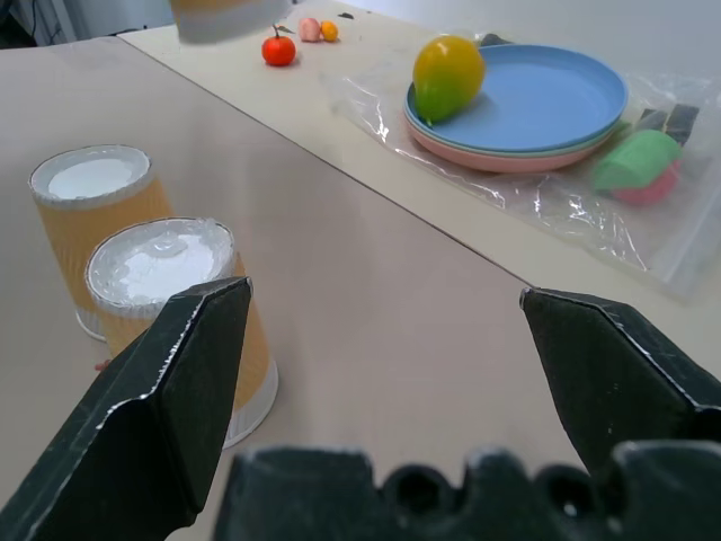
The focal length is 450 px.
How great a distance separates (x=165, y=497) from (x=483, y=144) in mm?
349

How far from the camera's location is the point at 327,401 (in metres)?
0.220

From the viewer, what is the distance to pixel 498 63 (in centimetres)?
47.5

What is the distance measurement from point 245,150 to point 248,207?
9.4 centimetres

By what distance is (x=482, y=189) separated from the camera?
0.364 m

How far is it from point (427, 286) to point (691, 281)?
6.77 inches

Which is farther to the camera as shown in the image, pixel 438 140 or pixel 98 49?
pixel 98 49

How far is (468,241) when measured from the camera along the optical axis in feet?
1.044

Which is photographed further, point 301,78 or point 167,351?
point 301,78

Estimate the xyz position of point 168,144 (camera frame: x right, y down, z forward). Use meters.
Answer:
(-0.174, -0.116, 0.417)

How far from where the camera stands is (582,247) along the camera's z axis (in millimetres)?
313

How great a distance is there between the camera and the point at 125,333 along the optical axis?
156 millimetres

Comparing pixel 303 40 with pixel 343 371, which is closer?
pixel 343 371

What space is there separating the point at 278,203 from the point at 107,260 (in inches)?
7.75

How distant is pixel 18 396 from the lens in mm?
219

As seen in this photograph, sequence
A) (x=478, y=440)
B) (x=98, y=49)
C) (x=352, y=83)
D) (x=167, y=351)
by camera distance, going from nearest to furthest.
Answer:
(x=167, y=351) → (x=478, y=440) → (x=352, y=83) → (x=98, y=49)

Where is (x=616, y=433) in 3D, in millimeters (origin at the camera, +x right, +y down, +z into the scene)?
(41, 26, 70)

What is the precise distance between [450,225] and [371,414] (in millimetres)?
168

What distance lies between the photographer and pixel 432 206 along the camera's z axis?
351 mm

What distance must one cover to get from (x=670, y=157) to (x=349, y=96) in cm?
31.5

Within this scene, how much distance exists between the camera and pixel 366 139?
0.431 metres

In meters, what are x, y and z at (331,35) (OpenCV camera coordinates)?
(-0.033, -0.344, 0.658)

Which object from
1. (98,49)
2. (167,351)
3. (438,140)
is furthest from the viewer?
(98,49)
